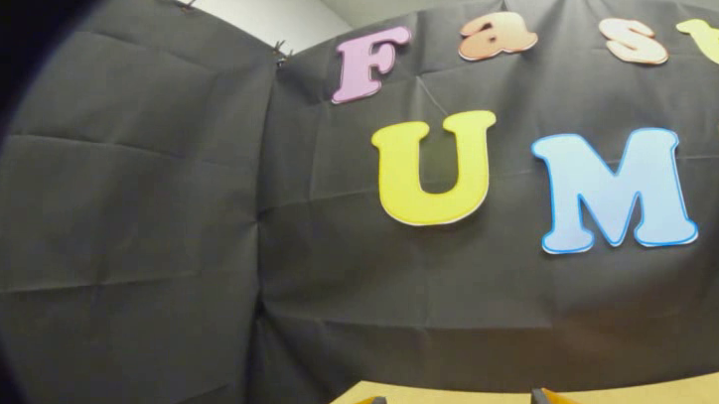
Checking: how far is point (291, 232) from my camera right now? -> Approximately 40.4 inches
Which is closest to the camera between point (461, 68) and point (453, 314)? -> Point (453, 314)
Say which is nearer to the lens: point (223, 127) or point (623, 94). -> Point (623, 94)
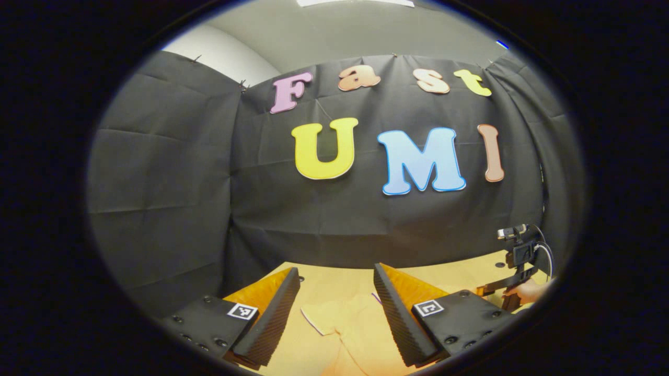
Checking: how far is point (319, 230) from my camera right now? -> Approximately 30.4 inches
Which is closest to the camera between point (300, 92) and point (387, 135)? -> Point (387, 135)
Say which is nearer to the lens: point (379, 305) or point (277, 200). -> Point (379, 305)
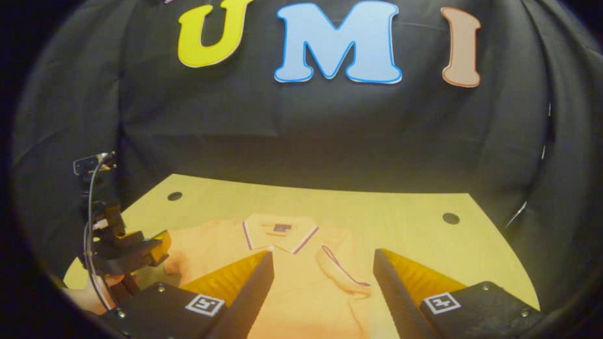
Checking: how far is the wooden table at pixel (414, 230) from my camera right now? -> Approximately 16.7 inches
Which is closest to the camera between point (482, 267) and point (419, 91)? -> Point (482, 267)
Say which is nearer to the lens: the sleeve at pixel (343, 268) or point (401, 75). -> The sleeve at pixel (343, 268)
